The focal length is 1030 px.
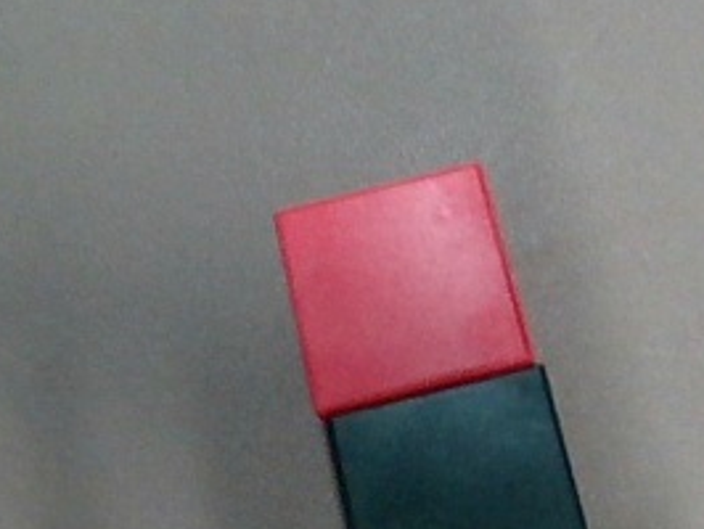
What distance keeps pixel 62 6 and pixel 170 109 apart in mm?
35

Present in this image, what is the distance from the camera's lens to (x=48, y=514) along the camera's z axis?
0.193 metres

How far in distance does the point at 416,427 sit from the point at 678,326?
0.066m

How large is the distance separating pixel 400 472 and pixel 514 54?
10.2 centimetres

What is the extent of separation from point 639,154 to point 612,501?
69 millimetres

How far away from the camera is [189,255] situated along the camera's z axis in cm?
20.7

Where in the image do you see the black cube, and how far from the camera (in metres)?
(459, 501), 0.143 metres

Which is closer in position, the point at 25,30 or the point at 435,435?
the point at 435,435

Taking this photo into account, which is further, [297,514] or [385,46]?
[385,46]

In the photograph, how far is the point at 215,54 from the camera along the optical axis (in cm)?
22.1

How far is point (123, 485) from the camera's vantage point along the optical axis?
193 mm

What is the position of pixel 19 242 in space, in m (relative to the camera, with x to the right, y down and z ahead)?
(-0.065, -0.004, 0.213)

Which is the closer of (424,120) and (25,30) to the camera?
(424,120)

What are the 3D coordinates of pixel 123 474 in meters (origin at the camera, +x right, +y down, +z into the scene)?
(-0.042, 0.039, 0.193)

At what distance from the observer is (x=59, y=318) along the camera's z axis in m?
0.206

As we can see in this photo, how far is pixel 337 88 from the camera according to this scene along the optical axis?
215mm

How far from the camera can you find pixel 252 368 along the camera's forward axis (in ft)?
0.645

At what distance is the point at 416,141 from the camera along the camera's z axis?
208 mm
